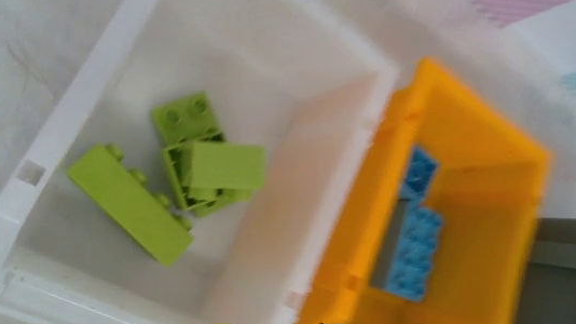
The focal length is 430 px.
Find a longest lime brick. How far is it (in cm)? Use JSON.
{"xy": [131, 204], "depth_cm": 19.4}
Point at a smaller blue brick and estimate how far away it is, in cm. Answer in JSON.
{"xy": [421, 171], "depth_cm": 28.5}
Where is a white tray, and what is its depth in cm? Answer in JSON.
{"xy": [1, 250], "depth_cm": 14.5}
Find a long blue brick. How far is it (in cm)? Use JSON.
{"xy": [411, 250], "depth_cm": 28.6}
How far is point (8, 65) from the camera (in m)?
0.20
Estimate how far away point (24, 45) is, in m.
0.20
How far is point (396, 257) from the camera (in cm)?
28.1
